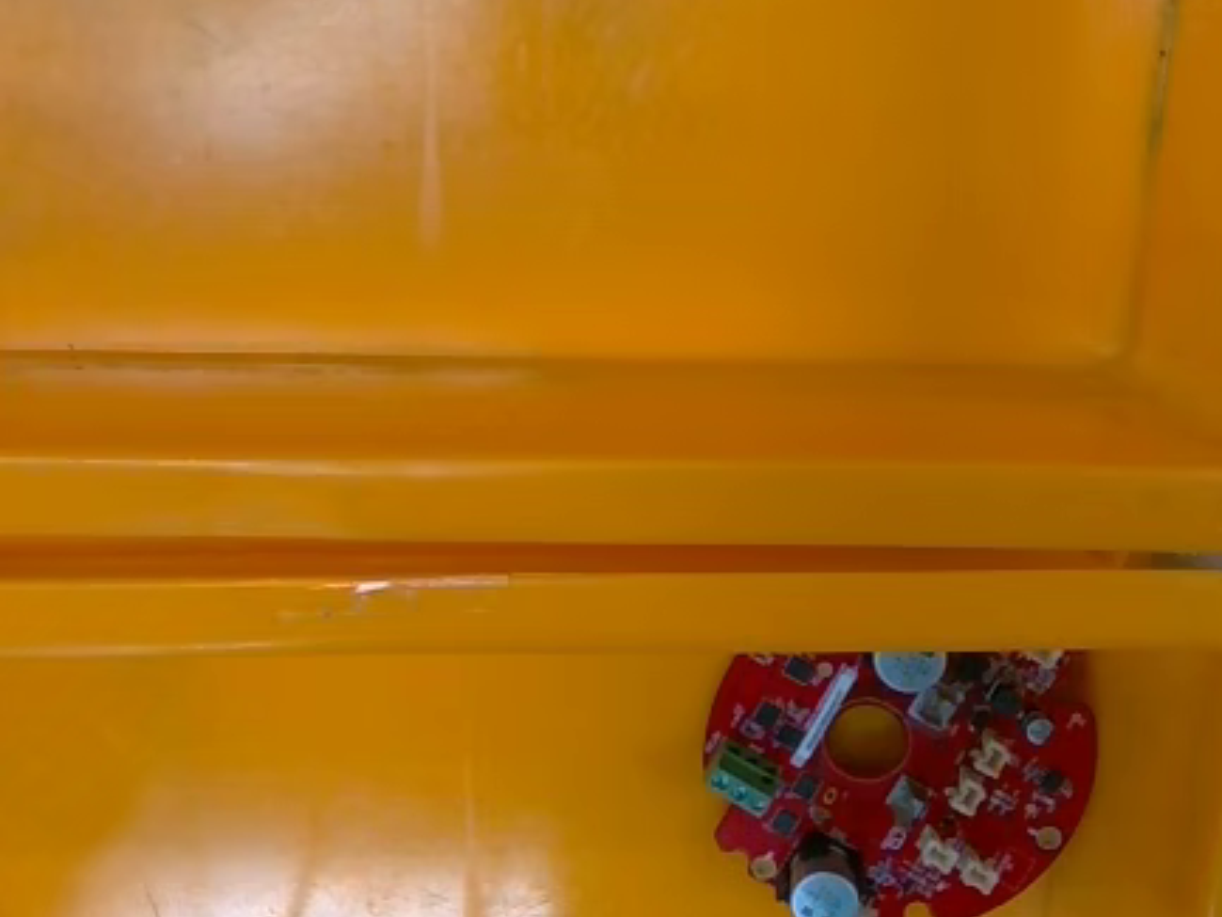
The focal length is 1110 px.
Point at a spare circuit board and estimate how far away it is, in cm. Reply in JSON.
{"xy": [898, 780], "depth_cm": 26.4}
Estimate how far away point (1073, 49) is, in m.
0.227
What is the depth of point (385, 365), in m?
0.241
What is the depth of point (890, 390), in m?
0.234
